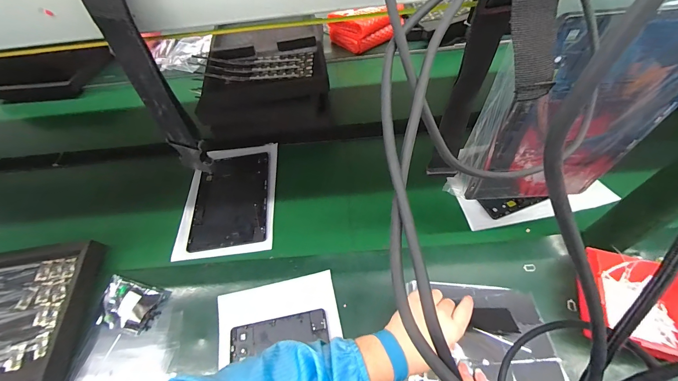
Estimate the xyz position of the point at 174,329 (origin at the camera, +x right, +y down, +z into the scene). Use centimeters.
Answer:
(-27.4, 23.2, 48.6)

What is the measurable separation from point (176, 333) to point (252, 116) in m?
0.485

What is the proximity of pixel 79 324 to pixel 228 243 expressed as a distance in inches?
10.46

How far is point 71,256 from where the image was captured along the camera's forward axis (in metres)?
0.548

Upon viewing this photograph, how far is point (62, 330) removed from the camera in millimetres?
478

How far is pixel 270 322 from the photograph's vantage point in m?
0.476

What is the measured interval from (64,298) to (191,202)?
255 millimetres

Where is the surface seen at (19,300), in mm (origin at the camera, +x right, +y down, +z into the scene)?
(-551, 189, 505)

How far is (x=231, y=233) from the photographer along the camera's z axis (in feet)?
1.901

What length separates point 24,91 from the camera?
3.061 ft

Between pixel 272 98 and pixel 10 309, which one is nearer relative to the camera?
pixel 10 309

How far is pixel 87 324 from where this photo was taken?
1.621ft

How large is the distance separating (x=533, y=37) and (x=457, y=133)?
0.413 ft

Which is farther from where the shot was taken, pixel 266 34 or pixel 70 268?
pixel 266 34

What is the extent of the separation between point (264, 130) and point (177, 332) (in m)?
0.467

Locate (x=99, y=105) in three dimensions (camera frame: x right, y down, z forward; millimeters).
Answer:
(-868, -310, 1061)

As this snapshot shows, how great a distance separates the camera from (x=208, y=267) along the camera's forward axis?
544mm

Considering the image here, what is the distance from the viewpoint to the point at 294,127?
2.427 feet

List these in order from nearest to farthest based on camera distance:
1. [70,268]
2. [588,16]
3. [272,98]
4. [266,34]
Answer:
[588,16]
[70,268]
[272,98]
[266,34]

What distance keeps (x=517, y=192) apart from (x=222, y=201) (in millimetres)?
545

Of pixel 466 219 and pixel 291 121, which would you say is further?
pixel 291 121

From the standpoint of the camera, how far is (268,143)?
715mm

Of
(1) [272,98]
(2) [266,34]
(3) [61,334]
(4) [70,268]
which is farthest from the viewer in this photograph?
(2) [266,34]
